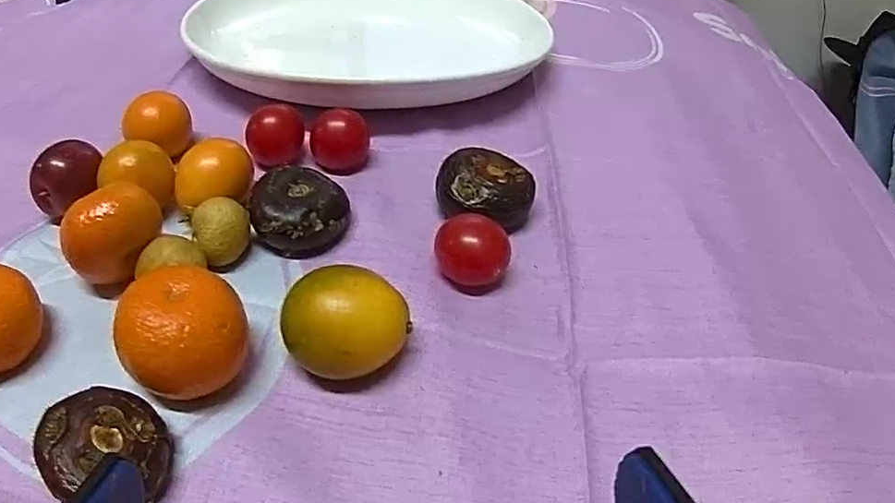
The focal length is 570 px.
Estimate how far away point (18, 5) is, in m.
0.487
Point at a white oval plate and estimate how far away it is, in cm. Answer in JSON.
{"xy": [314, 34], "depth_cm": 38.9}
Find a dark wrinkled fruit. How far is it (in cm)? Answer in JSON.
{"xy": [99, 422], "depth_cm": 15.2}
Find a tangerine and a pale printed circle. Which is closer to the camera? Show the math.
Tangerine: pixel (181, 329), depth ~ 16.4 cm
Pale printed circle: pixel (78, 354), depth ~ 19.3 cm
Depths: 16.4 < 19.3
Answer: tangerine
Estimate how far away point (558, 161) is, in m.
0.287
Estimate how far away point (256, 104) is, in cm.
32.1
